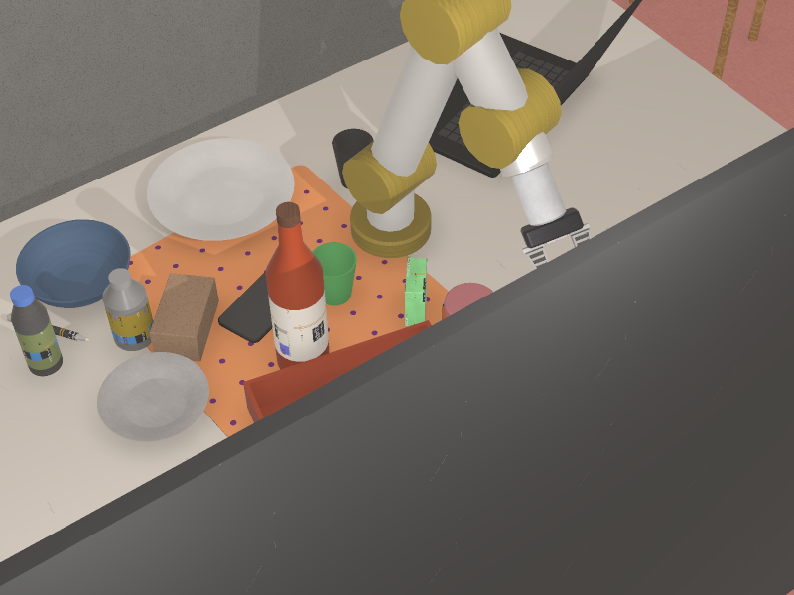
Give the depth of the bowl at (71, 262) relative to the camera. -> 1.97 metres
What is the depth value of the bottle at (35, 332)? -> 1.77 metres
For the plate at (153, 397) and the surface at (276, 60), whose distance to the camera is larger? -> the surface at (276, 60)
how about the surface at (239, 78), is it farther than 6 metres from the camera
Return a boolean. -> false
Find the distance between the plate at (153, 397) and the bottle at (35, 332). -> 0.18 metres
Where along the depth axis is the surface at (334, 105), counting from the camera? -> 2.22 metres
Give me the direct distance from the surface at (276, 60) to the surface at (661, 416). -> 1.05 metres
